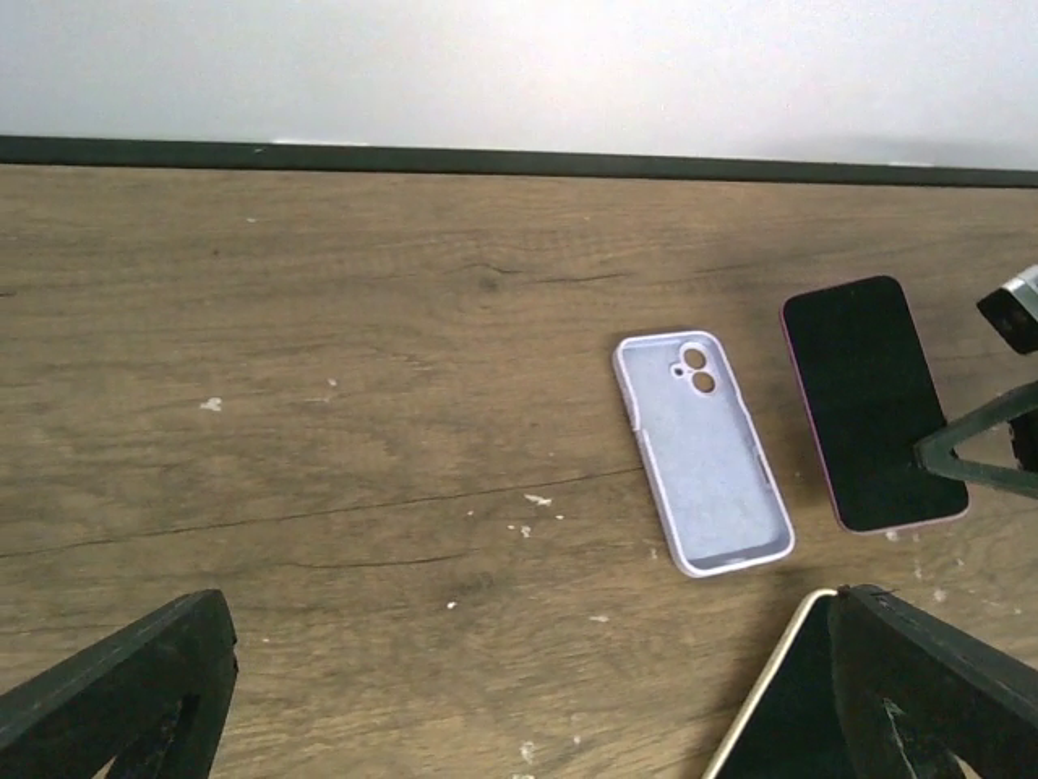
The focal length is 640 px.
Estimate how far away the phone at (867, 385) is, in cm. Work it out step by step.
Real span ≈ 14.3 cm
Endpoints: (840, 287), (907, 524)
Span in the image = √((907 - 840)² + (524 - 287)²) = 246 px
Depth = focal length × real span / span in the image = 640 × 14.3 / 246 = 37.2 cm
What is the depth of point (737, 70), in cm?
45.6
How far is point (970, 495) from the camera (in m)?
0.430
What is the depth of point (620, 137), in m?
0.497
